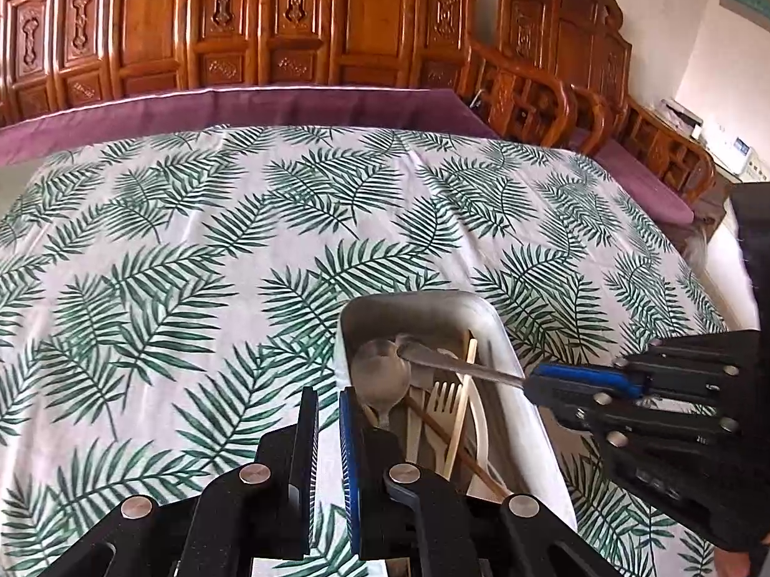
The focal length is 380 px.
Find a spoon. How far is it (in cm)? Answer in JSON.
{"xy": [380, 376], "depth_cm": 26.7}
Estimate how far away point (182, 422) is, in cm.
24.8
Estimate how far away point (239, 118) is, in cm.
83.0
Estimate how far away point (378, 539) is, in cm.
6.5
